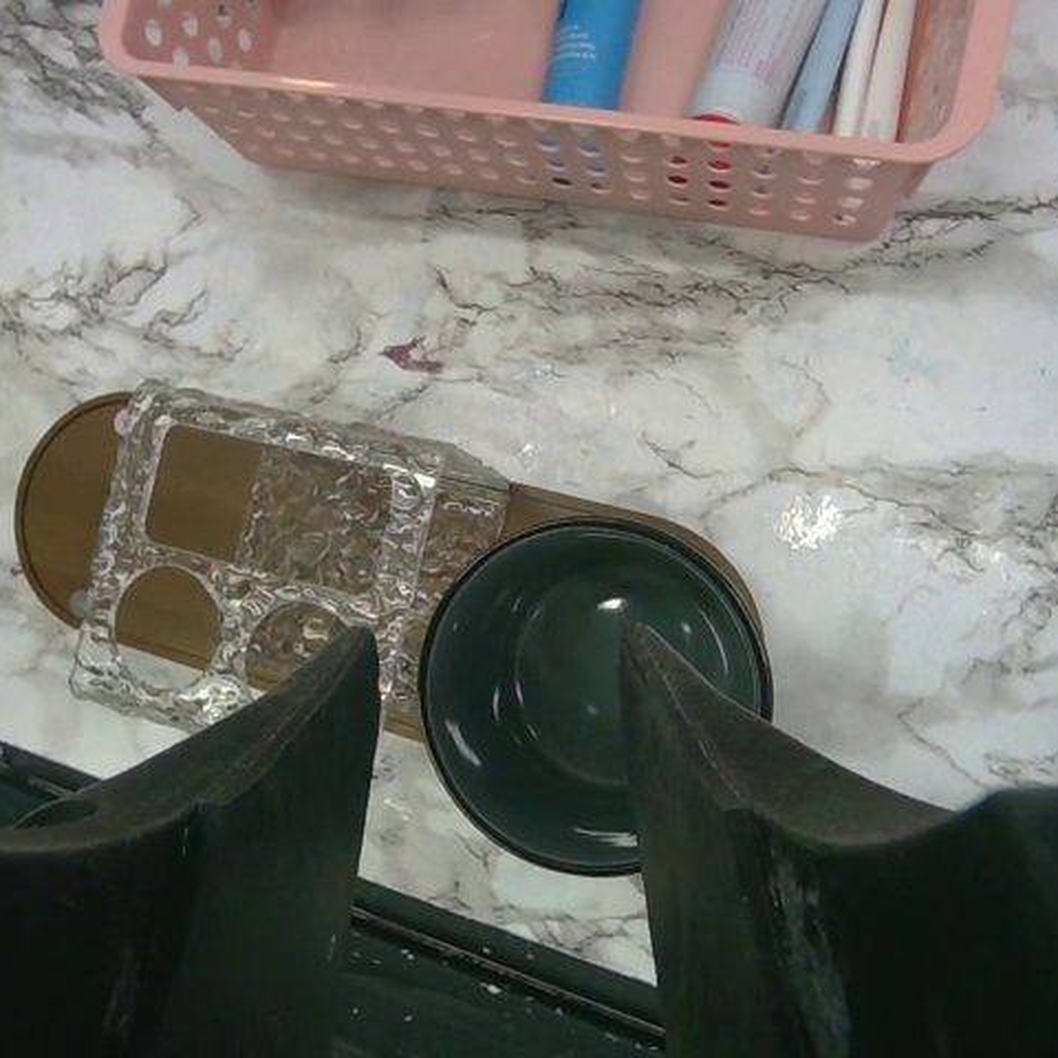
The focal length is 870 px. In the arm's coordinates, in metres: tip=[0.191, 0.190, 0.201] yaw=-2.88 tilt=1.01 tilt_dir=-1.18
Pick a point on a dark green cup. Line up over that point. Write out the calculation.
Dark green cup: at (521, 651)
Going straight down, the gripper lands at: (621, 648)
Gap right in the image ≈ -0.028 m
Gap up in the image ≈ 0.000 m
Image right, in the arm's axes = (cos(yaw), sin(yaw)) = (cos(-2.88), sin(-2.88)) = (-0.966, -0.259)
Image up, in the arm's axes = (-sin(yaw), cos(yaw)) = (0.259, -0.966)
Move = gap right × image right + gap up × image up = -0.028 × (-0.966, -0.259) + 0.000 × (0.259, -0.966) = (0.027, 0.007) m
Goal = tip + move = (0.191, 0.190) + (0.027, 0.007) = (0.218, 0.197) m
Length of the move = √(0.027² + 0.007²) = 0.028 m
Lined up already (within 0.02 m)? 0.028 ≥ 0.02, so no
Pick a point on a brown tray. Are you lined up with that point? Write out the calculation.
Brown tray: at (67, 474)
Going straight down, the gripper lands at: (621, 648)
Gap right in the image ≈ -0.223 m
Gap up in the image ≈ 0.075 m
Image right, in the arm's axes = (cos(yaw), sin(yaw)) = (cos(-2.88), sin(-2.88)) = (-0.966, -0.259)
Image up, in the arm's axes = (-sin(yaw), cos(yaw)) = (0.259, -0.966)
Move = gap right × image right + gap up × image up = -0.223 × (-0.966, -0.259) + 0.075 × (0.259, -0.966) = (0.235, -0.015) m
Goal = tip + move = (0.191, 0.190) + (0.235, -0.015) = (0.426, 0.175) m
Length of the move = √(0.235² + (-0.015)²) = 0.235 m
Lined up (within 0.02 m)? 0.235 ≥ 0.02, so no
